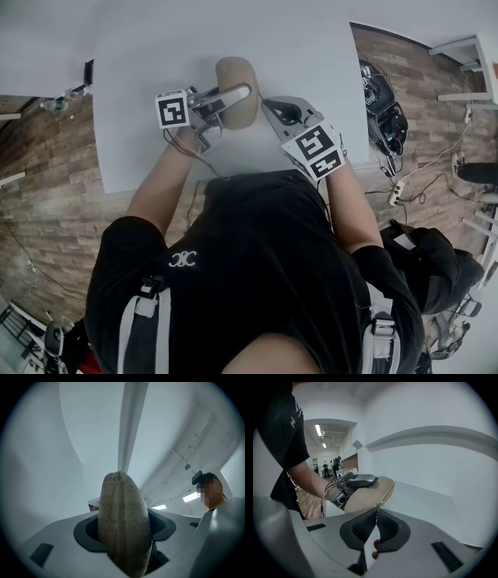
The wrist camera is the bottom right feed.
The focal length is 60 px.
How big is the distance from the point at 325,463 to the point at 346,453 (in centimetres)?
264.4

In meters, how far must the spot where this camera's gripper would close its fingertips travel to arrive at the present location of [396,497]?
0.48

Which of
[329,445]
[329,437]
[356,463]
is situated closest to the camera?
[356,463]

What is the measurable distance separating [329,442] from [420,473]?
583.0cm

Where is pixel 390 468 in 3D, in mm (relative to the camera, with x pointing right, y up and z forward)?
(255, 205, 1012)

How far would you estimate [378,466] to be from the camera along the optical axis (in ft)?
4.08

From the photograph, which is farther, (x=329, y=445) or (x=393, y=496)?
(x=329, y=445)

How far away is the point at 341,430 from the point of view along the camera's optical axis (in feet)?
7.41

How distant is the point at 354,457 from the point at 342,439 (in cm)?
278.1

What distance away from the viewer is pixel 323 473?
3906mm

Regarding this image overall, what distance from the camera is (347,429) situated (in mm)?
2299

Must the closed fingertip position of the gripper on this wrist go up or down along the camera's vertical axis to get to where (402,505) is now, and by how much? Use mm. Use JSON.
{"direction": "down", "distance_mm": 148}

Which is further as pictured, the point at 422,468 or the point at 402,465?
the point at 402,465

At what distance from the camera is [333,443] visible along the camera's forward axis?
3.65 meters

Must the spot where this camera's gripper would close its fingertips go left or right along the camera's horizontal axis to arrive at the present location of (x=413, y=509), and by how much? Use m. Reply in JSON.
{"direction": "right", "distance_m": 0.279}

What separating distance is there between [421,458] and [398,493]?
52.9cm

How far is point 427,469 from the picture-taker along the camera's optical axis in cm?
56.6

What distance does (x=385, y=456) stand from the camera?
3.405ft

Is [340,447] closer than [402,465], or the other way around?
[402,465]

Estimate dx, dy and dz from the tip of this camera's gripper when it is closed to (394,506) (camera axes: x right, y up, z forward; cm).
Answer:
(15.0, -15.0, 31.1)

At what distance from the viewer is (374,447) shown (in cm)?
122.6

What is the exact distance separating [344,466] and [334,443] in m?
2.24

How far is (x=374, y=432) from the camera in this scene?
2.997ft

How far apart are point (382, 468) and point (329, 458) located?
17.429ft

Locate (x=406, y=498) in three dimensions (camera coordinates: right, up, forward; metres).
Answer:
(0.279, -0.173, 0.494)

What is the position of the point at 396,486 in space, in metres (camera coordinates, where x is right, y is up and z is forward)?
(0.270, -0.089, 0.760)

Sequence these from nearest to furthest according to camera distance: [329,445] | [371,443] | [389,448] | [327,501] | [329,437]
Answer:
1. [327,501]
2. [389,448]
3. [371,443]
4. [329,437]
5. [329,445]
